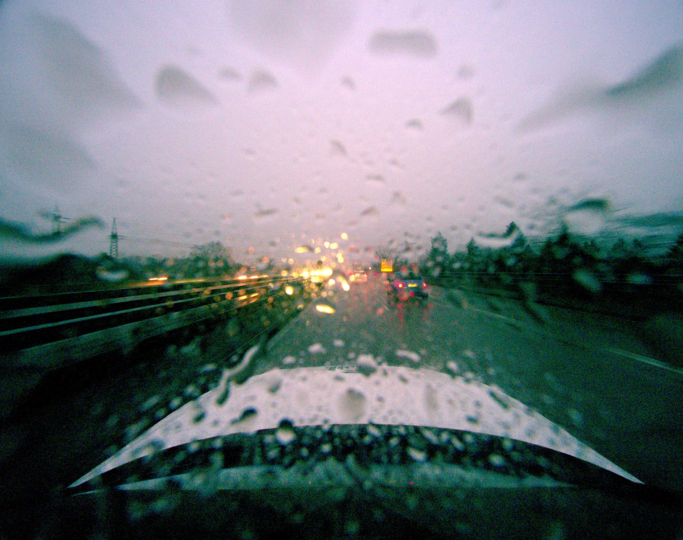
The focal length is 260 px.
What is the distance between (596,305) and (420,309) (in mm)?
6109

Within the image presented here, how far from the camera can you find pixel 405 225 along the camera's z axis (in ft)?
227

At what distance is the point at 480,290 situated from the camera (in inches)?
664

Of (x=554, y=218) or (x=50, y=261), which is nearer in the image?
(x=554, y=218)

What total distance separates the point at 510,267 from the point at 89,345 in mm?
24841

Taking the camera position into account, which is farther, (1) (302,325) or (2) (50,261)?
(2) (50,261)

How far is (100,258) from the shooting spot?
1368 inches

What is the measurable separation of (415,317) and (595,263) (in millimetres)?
17178

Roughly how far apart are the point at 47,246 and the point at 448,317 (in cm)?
4263

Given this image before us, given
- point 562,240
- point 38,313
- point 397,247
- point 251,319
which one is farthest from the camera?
point 397,247

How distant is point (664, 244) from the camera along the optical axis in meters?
14.2

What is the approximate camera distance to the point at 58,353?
370 cm

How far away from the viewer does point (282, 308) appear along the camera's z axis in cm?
949

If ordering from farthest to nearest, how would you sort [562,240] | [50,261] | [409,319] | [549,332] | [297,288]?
[50,261], [562,240], [297,288], [409,319], [549,332]

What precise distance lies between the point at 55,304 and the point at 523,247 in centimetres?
2566

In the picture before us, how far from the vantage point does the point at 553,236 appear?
1846cm

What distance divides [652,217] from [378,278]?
56.2 meters

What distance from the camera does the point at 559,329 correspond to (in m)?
6.21

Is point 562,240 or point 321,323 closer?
point 321,323

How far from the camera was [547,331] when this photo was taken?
6.09 meters

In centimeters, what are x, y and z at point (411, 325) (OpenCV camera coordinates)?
(293, 255, 1153)

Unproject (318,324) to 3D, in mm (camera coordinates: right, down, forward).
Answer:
(-768, 1548, 7141)

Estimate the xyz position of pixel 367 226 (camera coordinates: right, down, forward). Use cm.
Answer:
(591, -1136, 7033)
